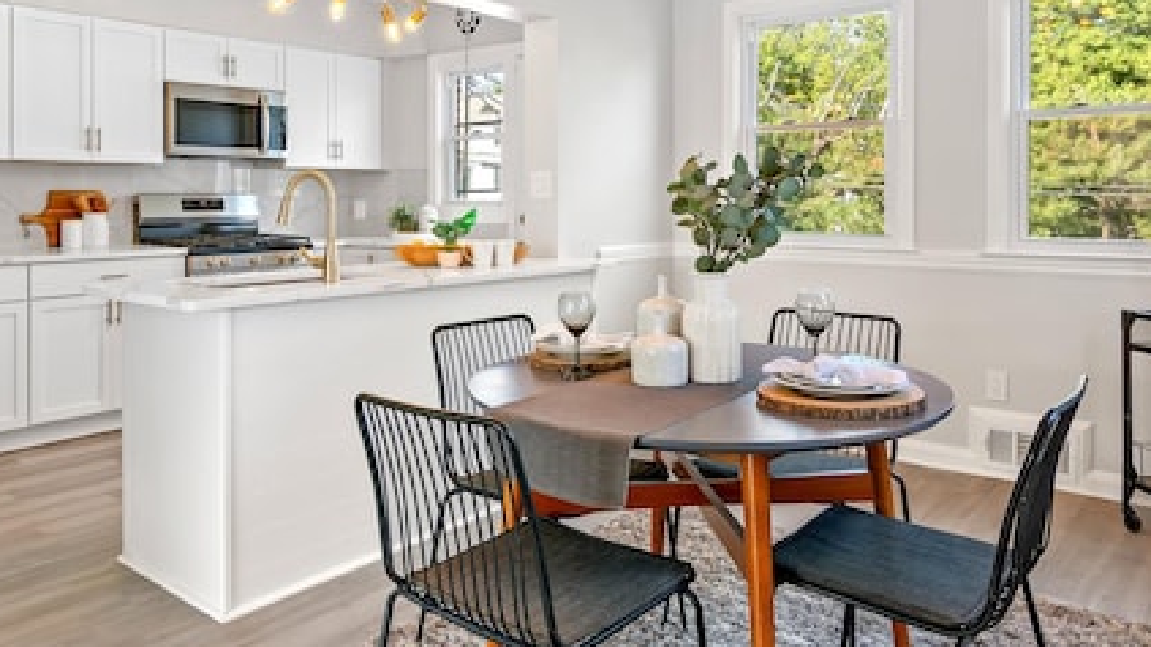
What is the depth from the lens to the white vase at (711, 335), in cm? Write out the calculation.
Opposite edges: (707, 272), (715, 384)
Real size across the line of sight: about 27.8 cm
Apparent size = sqrt((715 - 707)^2 + (384 - 272)^2) = 112 px
Focal length: about 960 px
Depth = focal length * real size / apparent size = 960 * 27.8 / 112 = 238.3 cm
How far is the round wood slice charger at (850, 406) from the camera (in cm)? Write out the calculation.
Opposite edges: (758, 401), (922, 404)
Real size across the line of sight: about 34.9 cm
Apparent size = sqrt((922 - 758)^2 + (404 - 401)^2) = 164 px
Depth = focal length * real size / apparent size = 960 * 34.9 / 164 = 204.3 cm
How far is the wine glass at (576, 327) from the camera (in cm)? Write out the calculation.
Opposite edges: (576, 290), (576, 378)
Real size across the line of sight: about 22.8 cm
Apparent size = 378 - 290 = 88 px
Depth = focal length * real size / apparent size = 960 * 22.8 / 88 = 248.7 cm
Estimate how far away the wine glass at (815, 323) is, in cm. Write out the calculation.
Opposite edges: (799, 291), (818, 354)
Real size across the line of sight: about 17.4 cm
Apparent size = sqrt((818 - 799)^2 + (354 - 291)^2) = 66 px
Depth = focal length * real size / apparent size = 960 * 17.4 / 66 = 253.1 cm
